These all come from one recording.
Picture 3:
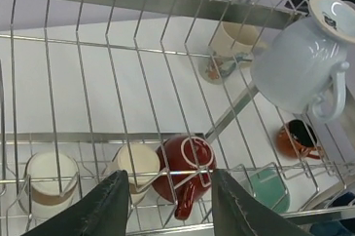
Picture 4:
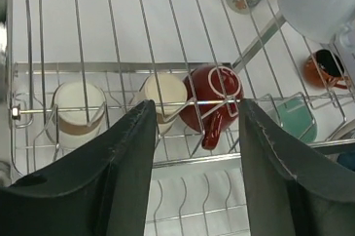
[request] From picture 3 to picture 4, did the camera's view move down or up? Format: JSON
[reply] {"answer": "down"}
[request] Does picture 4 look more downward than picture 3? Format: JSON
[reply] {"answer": "yes"}
